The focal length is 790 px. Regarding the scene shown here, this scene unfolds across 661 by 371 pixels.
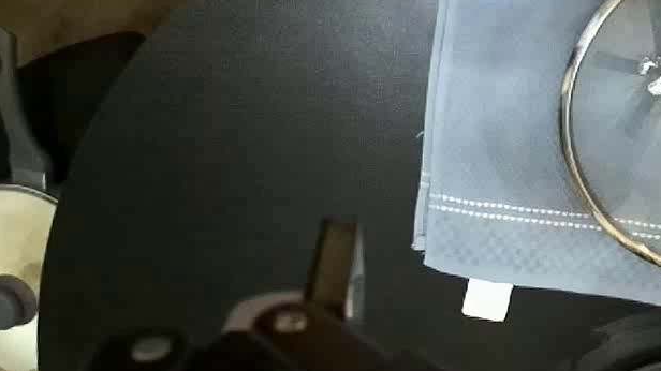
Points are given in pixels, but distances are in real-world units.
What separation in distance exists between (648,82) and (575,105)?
0.177 ft

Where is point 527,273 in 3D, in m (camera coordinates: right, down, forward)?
(0.156, 0.071, 0.612)

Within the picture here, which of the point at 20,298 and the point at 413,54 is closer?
the point at 413,54

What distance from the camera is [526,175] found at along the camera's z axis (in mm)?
587

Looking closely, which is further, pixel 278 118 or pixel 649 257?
pixel 278 118

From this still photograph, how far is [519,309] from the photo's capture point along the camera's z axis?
624mm

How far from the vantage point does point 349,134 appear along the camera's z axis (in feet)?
2.030

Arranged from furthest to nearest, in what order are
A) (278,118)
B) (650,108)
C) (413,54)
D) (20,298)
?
(20,298) > (278,118) > (413,54) > (650,108)

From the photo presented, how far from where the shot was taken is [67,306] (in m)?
0.745

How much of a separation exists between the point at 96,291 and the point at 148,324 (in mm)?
55

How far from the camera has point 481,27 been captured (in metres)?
0.561

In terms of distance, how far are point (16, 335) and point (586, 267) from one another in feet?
2.272

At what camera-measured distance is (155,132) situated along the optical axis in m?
0.665

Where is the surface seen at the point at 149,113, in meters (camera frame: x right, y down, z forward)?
(-0.144, -0.059, 0.661)

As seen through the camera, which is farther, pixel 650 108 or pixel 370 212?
pixel 370 212

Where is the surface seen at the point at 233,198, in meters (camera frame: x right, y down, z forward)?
(-0.078, 0.011, 0.664)

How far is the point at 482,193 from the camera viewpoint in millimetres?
601

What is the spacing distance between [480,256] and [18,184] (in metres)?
0.585

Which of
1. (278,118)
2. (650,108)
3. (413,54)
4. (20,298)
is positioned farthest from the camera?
(20,298)

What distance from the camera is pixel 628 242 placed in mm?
576

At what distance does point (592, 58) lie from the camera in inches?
21.47

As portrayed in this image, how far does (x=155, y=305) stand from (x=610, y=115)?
421 mm

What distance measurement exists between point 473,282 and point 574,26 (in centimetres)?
21.8
